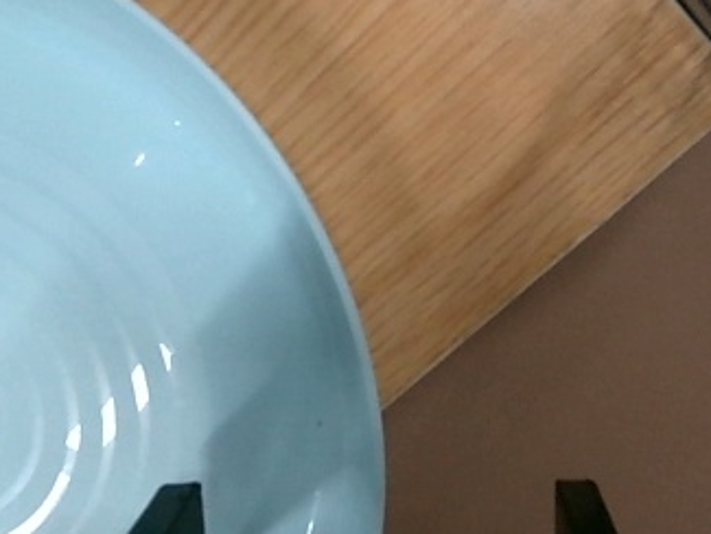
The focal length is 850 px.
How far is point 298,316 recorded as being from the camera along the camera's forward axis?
0.148 metres

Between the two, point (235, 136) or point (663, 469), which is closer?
point (235, 136)

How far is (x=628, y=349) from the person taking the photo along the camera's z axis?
30.8 centimetres

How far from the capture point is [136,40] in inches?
5.47

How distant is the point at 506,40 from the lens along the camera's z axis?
0.455 feet

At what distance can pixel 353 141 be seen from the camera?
0.485 ft

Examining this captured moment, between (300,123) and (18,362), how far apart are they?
0.230ft

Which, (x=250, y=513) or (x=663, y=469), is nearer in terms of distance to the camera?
(x=250, y=513)

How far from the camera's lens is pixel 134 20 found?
0.436ft

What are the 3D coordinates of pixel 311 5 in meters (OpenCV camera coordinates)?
(-0.007, -0.045, 0.144)

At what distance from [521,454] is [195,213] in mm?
212

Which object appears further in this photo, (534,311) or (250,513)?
(534,311)

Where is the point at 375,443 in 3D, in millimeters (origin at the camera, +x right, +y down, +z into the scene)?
(4, 28, 140)

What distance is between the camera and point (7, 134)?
0.155 meters

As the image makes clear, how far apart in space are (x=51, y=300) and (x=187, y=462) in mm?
39

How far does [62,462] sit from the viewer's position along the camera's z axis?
169 mm

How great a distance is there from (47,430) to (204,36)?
80 millimetres

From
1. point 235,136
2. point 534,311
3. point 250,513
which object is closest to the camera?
point 235,136

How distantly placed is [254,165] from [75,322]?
0.048 m

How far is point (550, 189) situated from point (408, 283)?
0.099 feet

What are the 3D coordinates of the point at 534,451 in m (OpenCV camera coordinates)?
(0.069, 0.070, 0.323)

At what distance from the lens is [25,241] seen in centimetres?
15.9

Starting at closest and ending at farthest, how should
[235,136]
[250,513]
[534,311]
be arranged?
[235,136] < [250,513] < [534,311]
